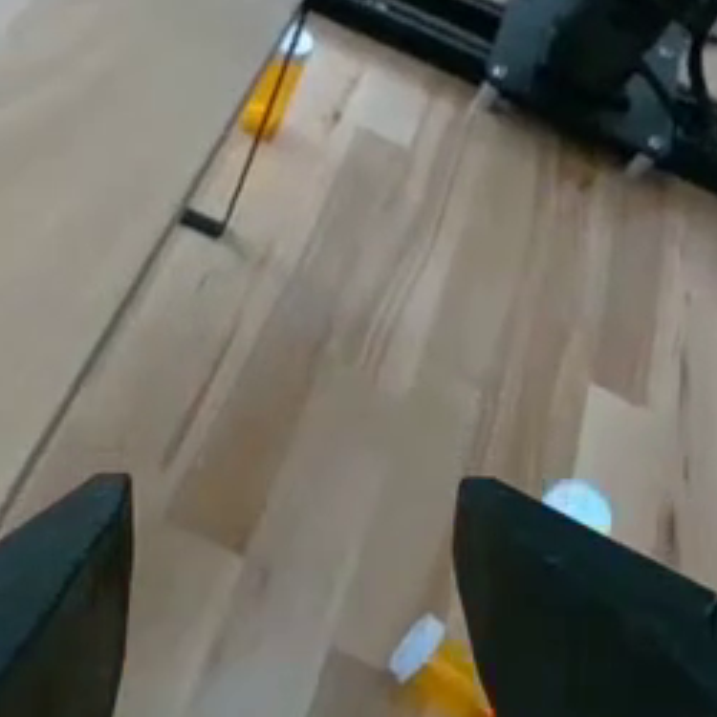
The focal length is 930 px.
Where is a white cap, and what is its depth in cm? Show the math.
Pixel: (423, 640)
Edges: (396, 675), (438, 620)
Apparent size = sqrt((438 - 396)^2 + (675 - 620)^2) = 69 px
True size: about 2.7 cm
Distance from the camera = focal length * true size / apparent size = 930 * 2.7 / 69 = 36.4 cm
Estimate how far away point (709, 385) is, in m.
0.503
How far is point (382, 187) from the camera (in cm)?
53.1
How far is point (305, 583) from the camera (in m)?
0.384
